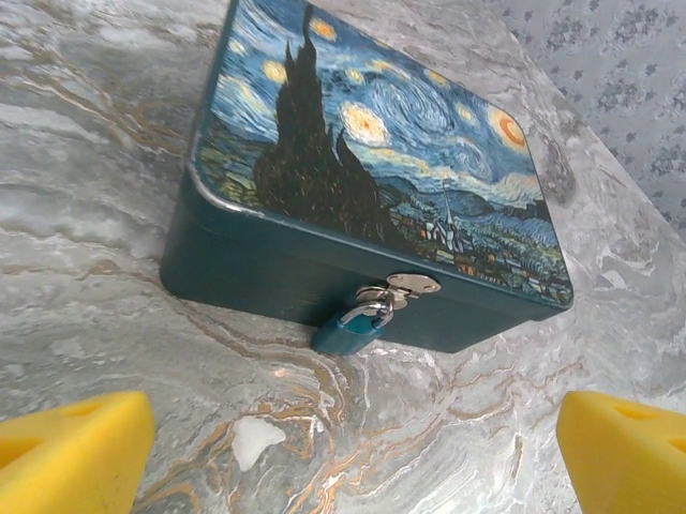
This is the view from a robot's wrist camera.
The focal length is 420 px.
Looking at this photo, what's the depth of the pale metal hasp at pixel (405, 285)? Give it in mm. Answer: about 159mm
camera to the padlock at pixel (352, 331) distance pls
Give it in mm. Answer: about 182mm
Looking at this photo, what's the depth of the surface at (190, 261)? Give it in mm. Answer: about 153mm
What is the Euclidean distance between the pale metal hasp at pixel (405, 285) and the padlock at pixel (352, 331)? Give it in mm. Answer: about 37mm
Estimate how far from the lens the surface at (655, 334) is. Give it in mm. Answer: about 376mm
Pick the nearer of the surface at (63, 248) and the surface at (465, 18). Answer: the surface at (63, 248)
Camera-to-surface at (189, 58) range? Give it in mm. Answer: about 245mm
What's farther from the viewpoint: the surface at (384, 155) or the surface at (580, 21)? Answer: the surface at (580, 21)
